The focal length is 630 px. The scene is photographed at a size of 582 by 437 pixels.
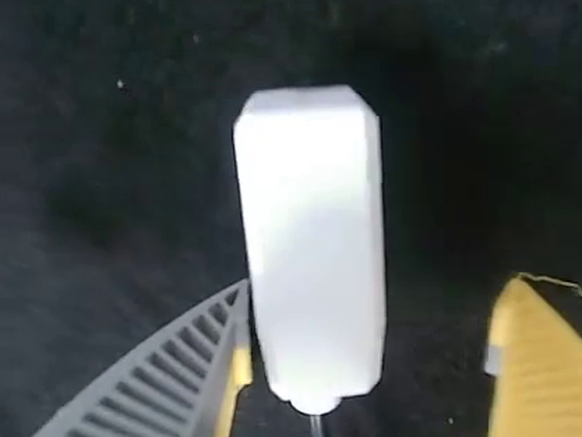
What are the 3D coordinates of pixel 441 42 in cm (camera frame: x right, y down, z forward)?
(2.9, -3.3, 11.9)

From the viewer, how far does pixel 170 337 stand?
107 mm

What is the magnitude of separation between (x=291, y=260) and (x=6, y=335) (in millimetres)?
82

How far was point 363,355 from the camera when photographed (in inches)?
4.48

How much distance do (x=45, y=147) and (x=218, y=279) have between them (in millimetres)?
46

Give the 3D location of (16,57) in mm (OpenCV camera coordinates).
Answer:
(-56, -33, 128)

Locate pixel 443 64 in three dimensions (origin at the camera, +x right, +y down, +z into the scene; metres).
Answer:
(0.029, -0.029, 0.121)

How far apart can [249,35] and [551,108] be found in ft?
0.20

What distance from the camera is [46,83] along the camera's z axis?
0.13 meters

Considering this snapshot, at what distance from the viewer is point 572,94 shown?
12.0 centimetres

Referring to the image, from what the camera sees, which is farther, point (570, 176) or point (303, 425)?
point (303, 425)

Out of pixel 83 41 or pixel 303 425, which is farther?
pixel 303 425

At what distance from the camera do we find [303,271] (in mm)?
107

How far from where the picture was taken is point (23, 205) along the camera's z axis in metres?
0.14

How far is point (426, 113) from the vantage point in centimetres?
12.4

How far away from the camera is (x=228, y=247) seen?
0.452 feet

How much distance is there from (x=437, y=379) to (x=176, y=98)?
8.4cm

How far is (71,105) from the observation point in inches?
5.14

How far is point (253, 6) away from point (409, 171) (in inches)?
1.76

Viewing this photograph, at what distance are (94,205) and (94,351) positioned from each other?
0.117 ft
